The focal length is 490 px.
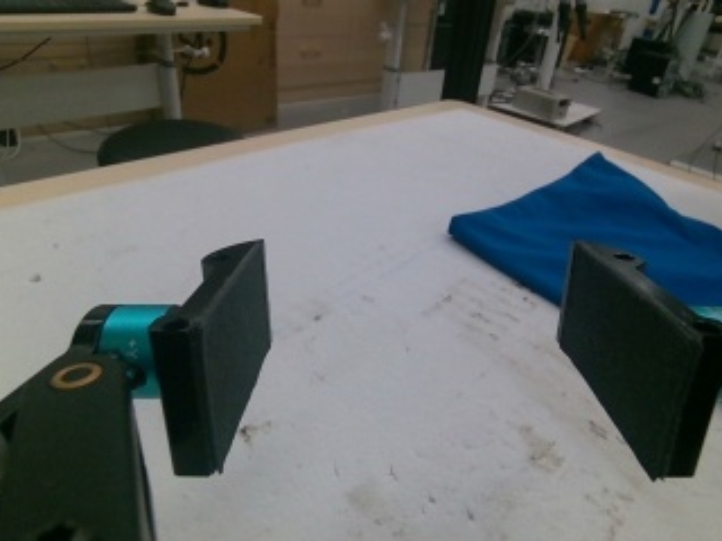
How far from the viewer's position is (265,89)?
2438mm

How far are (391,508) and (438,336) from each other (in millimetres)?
97

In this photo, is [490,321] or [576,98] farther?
[576,98]

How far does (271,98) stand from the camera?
248.8cm

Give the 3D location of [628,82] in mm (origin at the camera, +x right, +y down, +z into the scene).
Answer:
(2228, -1570, 4000)

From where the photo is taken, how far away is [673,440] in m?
0.070

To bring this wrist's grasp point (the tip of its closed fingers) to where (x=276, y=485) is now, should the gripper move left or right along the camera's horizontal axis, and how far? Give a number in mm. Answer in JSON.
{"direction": "left", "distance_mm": 42}

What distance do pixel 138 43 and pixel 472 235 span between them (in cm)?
212.0

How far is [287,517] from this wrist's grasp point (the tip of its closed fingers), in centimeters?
9.8

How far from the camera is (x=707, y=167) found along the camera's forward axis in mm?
2467

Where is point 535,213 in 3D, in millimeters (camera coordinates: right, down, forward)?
(132, -44, 367)

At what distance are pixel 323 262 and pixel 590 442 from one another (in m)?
0.170

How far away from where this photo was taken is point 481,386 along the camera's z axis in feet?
0.727

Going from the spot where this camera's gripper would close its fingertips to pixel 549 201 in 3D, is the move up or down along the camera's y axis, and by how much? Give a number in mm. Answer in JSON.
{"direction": "up", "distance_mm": 61}

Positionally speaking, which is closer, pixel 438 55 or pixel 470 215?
pixel 470 215

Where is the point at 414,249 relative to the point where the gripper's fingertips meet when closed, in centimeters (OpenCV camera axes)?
(2.2, -2.1, 20.6)

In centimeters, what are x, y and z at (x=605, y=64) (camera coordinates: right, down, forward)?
(214.9, -181.3, 422.0)

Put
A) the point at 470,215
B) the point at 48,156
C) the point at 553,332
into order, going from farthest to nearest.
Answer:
the point at 48,156 > the point at 470,215 > the point at 553,332

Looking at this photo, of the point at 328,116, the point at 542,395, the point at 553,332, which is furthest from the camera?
the point at 328,116

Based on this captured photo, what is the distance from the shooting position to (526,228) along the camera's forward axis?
1.139 feet

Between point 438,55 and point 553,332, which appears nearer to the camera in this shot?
point 553,332

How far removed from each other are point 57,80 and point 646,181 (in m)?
1.712

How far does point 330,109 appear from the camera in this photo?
290.3cm

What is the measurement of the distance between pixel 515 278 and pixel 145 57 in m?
2.123

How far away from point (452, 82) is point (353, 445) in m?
1.461

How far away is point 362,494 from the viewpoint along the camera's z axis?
173 millimetres

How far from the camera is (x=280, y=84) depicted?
8.824 ft
